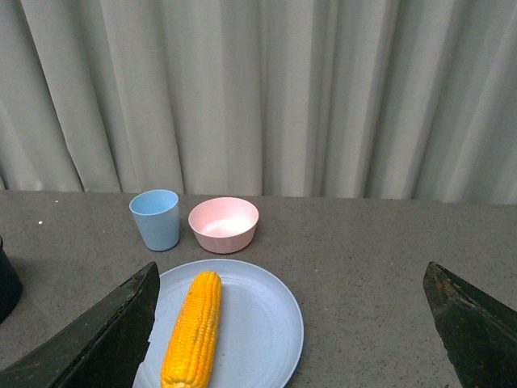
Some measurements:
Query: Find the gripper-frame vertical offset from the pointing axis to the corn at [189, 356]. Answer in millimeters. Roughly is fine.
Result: Go 230 mm down.
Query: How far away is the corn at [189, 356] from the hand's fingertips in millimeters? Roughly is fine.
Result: That's about 273 mm.
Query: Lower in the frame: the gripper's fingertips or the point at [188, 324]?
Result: In the frame, the point at [188, 324] appears lower than the gripper's fingertips.
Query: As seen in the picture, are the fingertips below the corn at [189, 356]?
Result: No.
